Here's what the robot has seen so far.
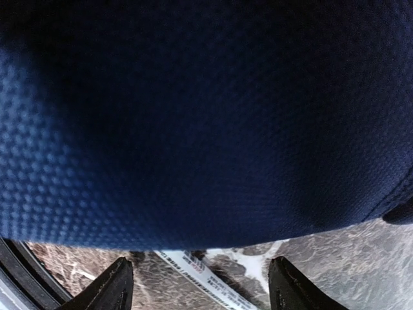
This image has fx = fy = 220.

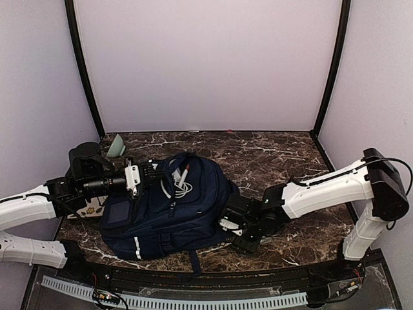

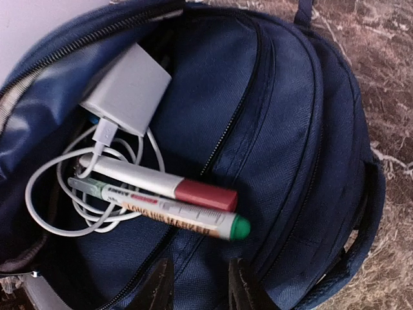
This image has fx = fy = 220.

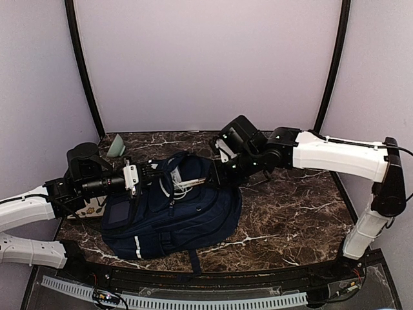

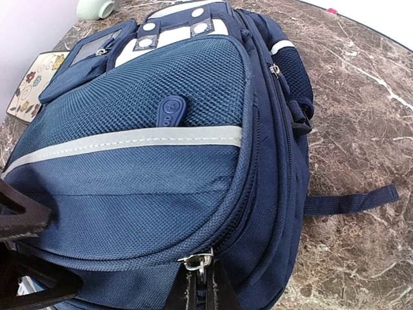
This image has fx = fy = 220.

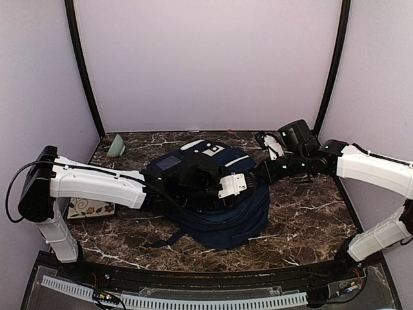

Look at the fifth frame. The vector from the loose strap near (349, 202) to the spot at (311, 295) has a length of 12.2 cm.
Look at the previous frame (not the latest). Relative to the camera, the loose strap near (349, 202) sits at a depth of 22.6 cm.
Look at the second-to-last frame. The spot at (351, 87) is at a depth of 27.1 cm.
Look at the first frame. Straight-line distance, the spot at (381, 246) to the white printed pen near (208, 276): 13.6 cm.
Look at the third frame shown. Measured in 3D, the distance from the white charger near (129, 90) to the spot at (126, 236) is 9.4 cm.
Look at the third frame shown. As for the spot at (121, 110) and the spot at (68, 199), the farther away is the spot at (68, 199).
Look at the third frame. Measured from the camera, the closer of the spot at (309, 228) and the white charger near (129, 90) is the spot at (309, 228).
